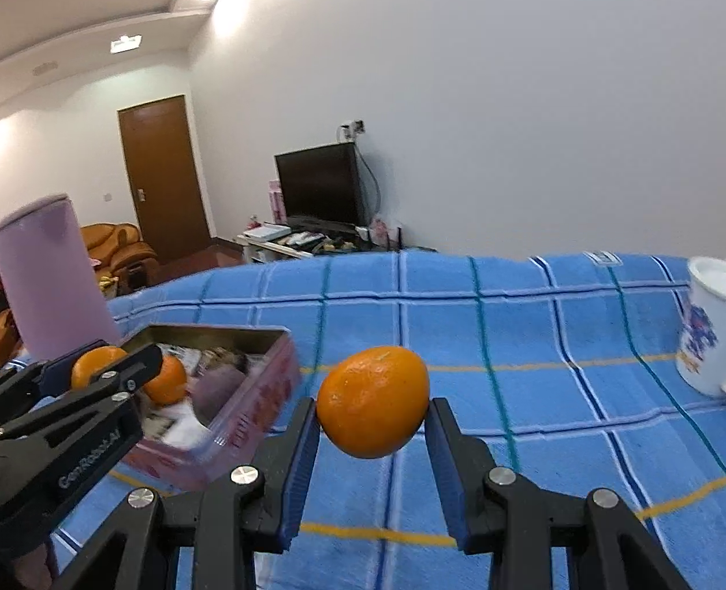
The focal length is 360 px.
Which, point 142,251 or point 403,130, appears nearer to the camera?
point 403,130

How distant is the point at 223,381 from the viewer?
0.797 feet

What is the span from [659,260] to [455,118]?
48.21 inches

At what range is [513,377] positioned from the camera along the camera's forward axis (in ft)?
0.895

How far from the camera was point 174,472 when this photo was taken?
18.9cm

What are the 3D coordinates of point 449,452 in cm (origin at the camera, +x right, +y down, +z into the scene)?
(2.3, 4.1, 8.5)

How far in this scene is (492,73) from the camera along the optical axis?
3.608 ft

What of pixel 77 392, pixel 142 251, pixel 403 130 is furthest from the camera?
pixel 142 251

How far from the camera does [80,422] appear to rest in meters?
0.092

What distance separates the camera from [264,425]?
24.6 centimetres

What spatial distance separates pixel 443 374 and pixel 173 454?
0.217m

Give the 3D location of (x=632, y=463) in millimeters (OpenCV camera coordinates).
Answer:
(177, 107, 162)

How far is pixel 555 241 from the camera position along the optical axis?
1.182m

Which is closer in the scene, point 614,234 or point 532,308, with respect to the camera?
point 532,308

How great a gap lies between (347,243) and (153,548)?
1.745m

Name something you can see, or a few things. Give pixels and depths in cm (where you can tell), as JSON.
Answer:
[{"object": "white enamel mug", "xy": [724, 334]}, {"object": "closed brown wooden door", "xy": [164, 178], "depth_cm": 373.8}, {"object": "black flat-screen television", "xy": [323, 184], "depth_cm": 193.1}, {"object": "tan leather armchair", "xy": [121, 253], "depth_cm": 289.0}]

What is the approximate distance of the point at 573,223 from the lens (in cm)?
110.2

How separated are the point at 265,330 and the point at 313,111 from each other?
6.780ft
